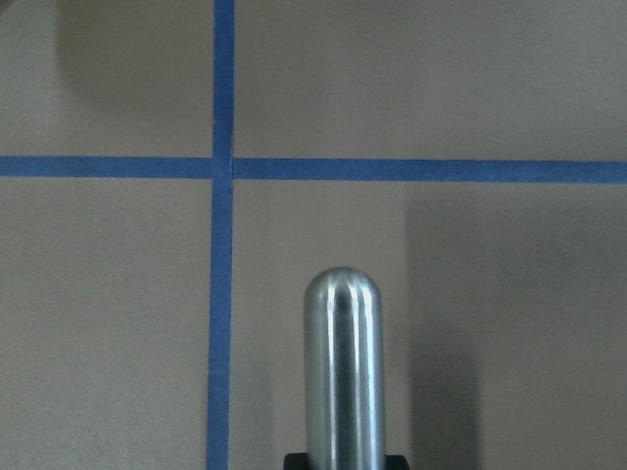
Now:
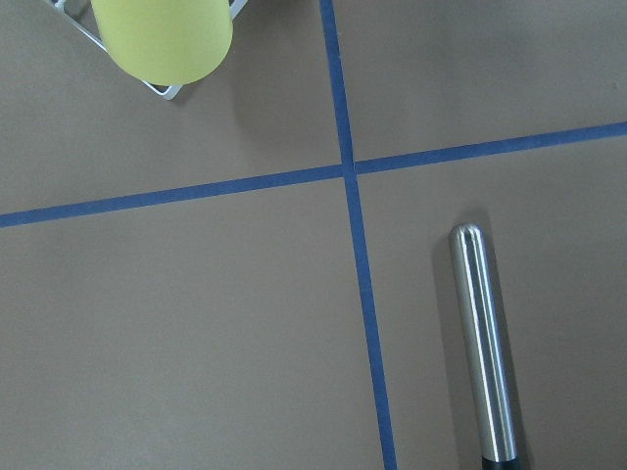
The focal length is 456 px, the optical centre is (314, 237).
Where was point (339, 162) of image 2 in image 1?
[208, 154]
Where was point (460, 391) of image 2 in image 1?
out of view
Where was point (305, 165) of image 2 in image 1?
[152, 151]
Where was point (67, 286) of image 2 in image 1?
out of view
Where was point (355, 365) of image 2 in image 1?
out of view
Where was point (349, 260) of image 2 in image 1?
[197, 319]
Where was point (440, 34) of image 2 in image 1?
out of view
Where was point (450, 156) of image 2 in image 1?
[391, 172]
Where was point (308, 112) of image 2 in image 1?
[171, 65]
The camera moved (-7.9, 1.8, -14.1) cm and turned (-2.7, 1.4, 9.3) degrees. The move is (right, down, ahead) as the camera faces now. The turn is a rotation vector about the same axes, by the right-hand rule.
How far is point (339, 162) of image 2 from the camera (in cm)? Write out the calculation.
Same point in image 1: (208, 154)
Lens distortion: small
Without the rotation = (208, 154) rotated by (2.7, -1.4, -9.3) degrees = (181, 151)
Shift in x = 181 - 339 = -158 px
Pixels from centre = 181 - 314 = -133 px
Depth = (focal length * move right - pixels from centre * move ahead) / shift = (456 * (-7.9) - (-133) * (-14.1)) / (-158) = (-3602.4 - 1875.3) / (-158) = -5477.7 / (-158) = 34.7 cm
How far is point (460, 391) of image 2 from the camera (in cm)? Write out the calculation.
Same point in image 1: out of view, so can't triangulate
Depth ≈ 35.0 cm
